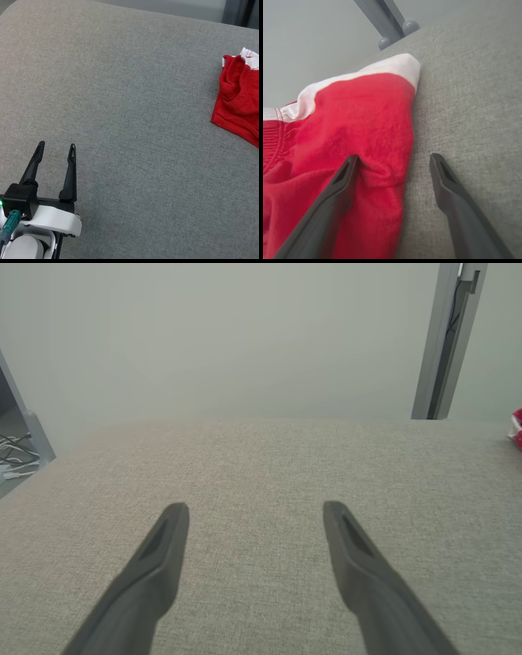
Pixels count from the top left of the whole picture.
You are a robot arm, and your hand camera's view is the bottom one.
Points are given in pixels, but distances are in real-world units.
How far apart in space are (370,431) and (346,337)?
31.0 centimetres

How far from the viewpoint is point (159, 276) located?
63.8cm

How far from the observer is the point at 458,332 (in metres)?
0.594

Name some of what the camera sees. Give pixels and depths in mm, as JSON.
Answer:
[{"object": "grey metal post", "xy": [449, 322], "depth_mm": 596}]

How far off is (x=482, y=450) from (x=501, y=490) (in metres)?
0.074

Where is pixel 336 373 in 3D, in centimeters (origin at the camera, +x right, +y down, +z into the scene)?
(14.4, -16.2, 66.3)

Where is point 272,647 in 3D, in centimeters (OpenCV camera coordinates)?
(0.6, 9.8, 16.8)

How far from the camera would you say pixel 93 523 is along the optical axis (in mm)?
273

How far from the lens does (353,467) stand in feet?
1.007

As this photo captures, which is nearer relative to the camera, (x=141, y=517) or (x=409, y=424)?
(x=141, y=517)

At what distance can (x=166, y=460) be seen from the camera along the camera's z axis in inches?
13.90

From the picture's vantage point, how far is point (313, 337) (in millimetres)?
640

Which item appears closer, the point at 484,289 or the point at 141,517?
the point at 141,517

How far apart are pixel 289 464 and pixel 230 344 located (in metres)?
0.428

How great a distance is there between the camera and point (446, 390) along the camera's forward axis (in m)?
0.645

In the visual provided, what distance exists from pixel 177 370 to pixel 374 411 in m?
0.413

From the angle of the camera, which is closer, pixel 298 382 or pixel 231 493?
pixel 231 493

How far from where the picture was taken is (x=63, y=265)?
0.661m
